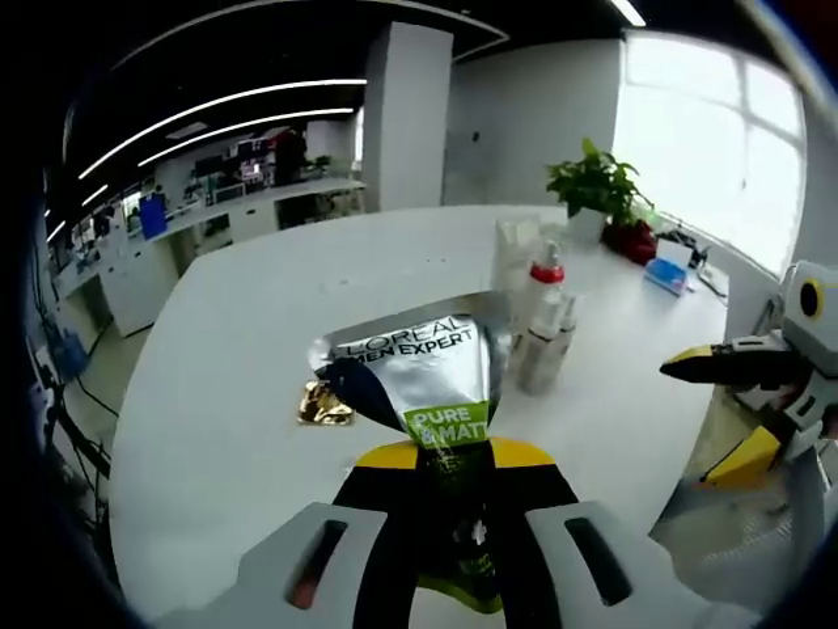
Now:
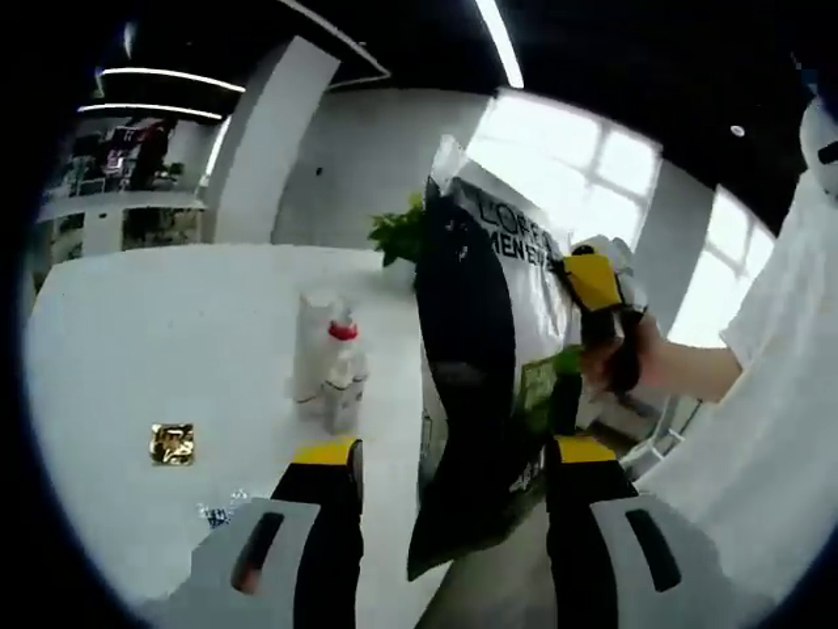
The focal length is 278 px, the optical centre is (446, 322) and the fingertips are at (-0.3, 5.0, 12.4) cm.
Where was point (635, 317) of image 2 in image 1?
out of view
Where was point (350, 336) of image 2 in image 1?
[556, 279]
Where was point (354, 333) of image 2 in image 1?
[560, 276]
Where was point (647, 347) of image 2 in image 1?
out of view
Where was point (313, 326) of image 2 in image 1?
[512, 268]
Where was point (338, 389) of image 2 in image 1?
[543, 340]
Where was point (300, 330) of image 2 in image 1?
[497, 272]
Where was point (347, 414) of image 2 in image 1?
[549, 370]
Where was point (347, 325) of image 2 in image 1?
[552, 267]
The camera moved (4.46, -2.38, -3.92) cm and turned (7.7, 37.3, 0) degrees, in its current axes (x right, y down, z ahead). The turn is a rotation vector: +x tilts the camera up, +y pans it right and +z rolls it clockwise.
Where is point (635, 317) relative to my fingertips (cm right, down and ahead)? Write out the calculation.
In image 1: out of view, so can't triangulate
Depth by eye ~ 20.8 cm
Right of the camera ~ 17.1 cm
Down from the camera ~ -0.5 cm
Offset = (right, down, depth) - fingertips = (17.1, -0.5, 20.8) - (-0.3, 5.0, 12.4) = (17.4, -5.5, 8.4) cm
Is that point where the fingertips would close? no
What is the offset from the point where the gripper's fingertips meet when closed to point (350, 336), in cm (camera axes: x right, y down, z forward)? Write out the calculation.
In image 1: (556, 279)
Lens distortion: too large to triangulate
Depth by eye ~ 34.1 cm
Right of the camera ~ -12.3 cm
Down from the camera ~ 1.7 cm
Offset = (right, down, depth) - fingertips = (-12.3, 1.7, 34.1) - (-0.3, 5.0, 12.4) = (-12.0, -3.3, 21.7) cm
Is that point where the fingertips would close? no
